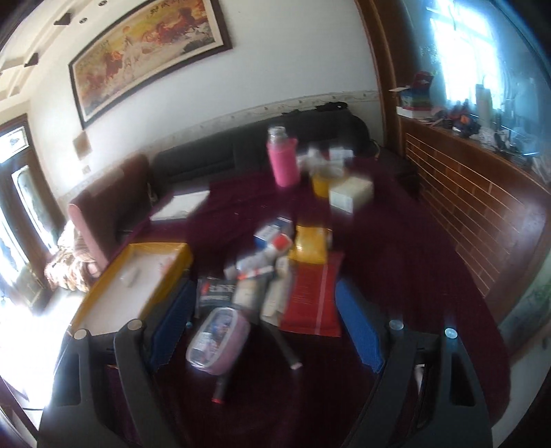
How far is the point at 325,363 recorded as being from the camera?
0.21 m

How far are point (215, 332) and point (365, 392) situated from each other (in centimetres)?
20.2

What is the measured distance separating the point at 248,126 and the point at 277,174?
1.10m

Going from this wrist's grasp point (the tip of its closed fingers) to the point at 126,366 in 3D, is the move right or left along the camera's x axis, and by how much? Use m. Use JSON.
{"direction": "left", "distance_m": 0.047}

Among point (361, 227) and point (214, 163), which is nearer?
point (361, 227)

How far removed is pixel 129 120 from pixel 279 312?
2187mm

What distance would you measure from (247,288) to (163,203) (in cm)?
65.6

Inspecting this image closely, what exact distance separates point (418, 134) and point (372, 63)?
0.93 meters

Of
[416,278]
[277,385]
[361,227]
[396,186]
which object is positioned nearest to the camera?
[277,385]

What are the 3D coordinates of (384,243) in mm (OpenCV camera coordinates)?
(222, 32, 347)

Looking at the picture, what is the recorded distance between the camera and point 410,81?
0.89 metres

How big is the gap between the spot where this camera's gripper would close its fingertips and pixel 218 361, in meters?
0.15

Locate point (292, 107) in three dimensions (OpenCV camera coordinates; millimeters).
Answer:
(224, -977, 1533)

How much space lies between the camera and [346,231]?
0.41 metres

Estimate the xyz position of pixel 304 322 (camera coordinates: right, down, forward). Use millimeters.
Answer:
(52, 126, 256)

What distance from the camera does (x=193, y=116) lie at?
159.4cm

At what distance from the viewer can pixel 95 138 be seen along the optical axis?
162.4 cm

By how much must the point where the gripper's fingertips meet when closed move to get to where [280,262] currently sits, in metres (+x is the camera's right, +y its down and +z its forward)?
(0.025, 0.024, 0.226)

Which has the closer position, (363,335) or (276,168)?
(363,335)

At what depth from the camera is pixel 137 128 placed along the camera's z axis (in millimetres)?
1619

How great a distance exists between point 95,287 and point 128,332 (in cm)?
51.9

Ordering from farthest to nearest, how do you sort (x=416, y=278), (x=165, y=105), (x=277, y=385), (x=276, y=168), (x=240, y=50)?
(x=165, y=105)
(x=240, y=50)
(x=276, y=168)
(x=416, y=278)
(x=277, y=385)

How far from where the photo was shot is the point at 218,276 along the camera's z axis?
39.2 centimetres

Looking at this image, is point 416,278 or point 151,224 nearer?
point 416,278

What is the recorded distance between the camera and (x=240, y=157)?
150.5 cm

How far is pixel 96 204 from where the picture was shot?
1156 millimetres

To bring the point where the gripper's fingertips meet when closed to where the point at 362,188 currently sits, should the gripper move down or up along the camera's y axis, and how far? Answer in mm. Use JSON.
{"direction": "up", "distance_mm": 124}
